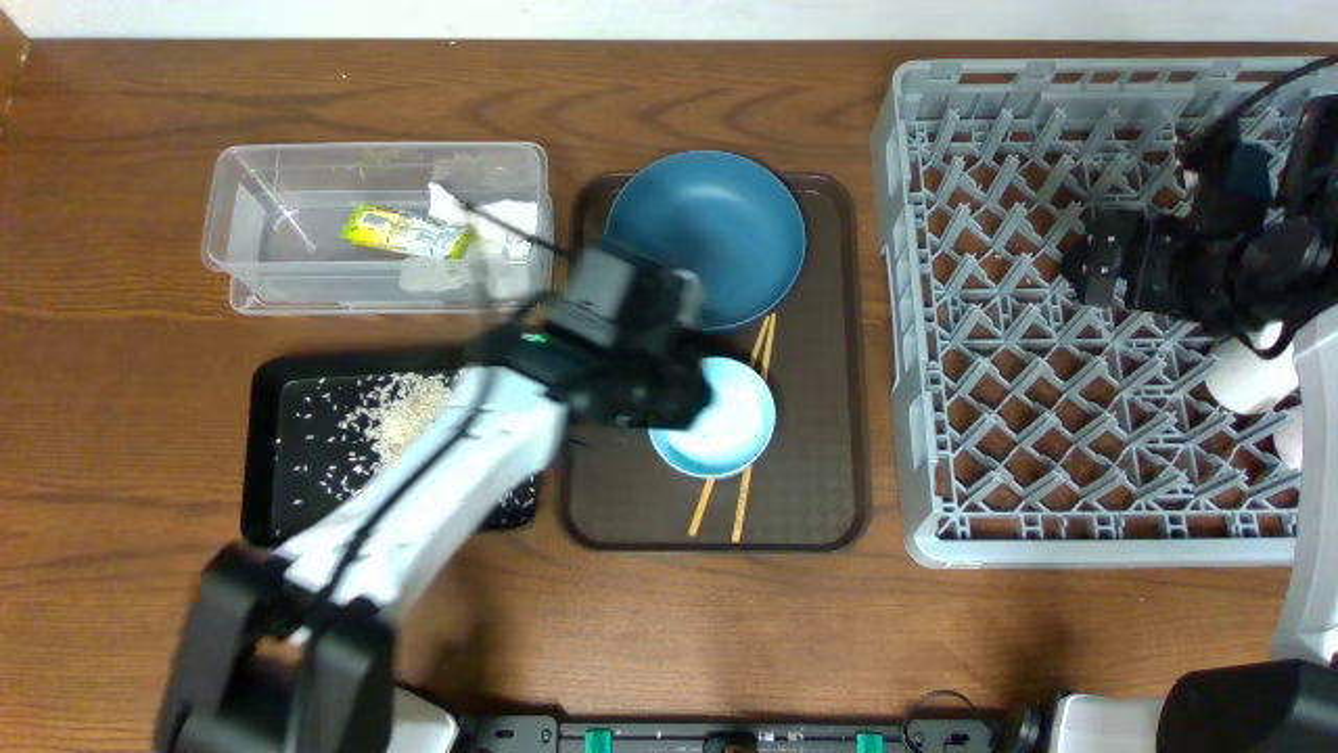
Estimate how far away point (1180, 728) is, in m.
0.473
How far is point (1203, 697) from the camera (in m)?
0.459
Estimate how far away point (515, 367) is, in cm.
57.4
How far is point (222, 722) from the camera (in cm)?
44.0
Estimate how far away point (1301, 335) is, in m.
0.484
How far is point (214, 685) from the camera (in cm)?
43.1
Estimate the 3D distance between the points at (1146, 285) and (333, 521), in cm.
52.0
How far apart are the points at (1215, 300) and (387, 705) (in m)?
0.537
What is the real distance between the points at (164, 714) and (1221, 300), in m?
0.629
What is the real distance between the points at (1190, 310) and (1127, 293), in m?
0.042
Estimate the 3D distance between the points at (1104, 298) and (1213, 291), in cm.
7.1
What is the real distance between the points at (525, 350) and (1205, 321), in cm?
45.0
